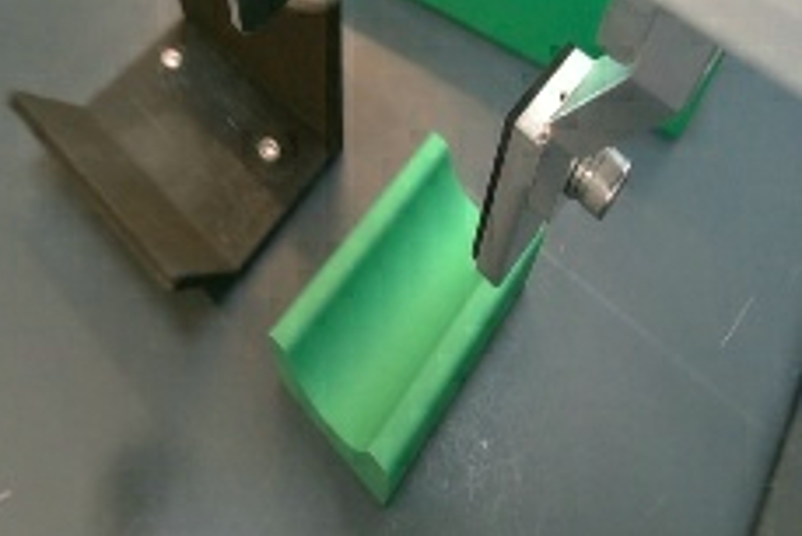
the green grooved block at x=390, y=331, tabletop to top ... 3.5 cm.
